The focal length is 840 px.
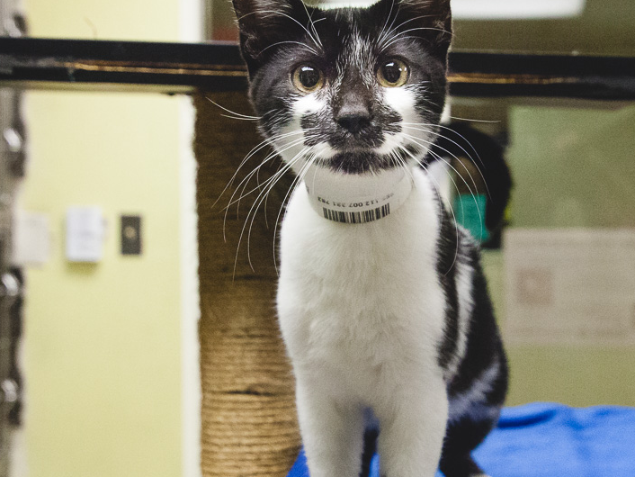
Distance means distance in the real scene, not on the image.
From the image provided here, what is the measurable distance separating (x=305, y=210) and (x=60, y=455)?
5.36ft

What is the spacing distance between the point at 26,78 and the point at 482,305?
17.4 inches

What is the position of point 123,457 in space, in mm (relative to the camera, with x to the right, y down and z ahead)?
(-467, 530, 2028)

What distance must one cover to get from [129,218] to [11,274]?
11.7 inches

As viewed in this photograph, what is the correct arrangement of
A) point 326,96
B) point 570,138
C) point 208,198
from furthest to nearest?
point 570,138, point 208,198, point 326,96

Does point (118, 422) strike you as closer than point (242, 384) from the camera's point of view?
No

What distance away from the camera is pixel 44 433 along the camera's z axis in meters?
2.05

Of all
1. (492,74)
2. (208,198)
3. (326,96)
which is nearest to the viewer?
(326,96)

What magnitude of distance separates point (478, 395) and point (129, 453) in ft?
4.76

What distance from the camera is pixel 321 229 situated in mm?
612

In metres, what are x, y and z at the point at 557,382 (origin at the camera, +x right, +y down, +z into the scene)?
(0.56, 0.34, 1.91)

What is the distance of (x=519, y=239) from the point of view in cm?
193

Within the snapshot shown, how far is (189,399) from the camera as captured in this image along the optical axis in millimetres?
1990

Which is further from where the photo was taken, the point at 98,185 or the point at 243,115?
the point at 98,185

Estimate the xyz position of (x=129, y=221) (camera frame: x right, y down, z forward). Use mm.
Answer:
(-445, -38, 2008)

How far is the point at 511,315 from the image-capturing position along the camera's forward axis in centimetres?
193

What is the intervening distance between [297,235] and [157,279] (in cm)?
143

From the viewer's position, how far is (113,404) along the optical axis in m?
2.03

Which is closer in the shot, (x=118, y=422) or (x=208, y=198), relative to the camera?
(x=208, y=198)

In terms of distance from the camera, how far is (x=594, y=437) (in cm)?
103

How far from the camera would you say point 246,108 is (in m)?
0.83

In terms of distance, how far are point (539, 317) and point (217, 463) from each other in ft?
4.12

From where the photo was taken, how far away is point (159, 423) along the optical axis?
201 cm
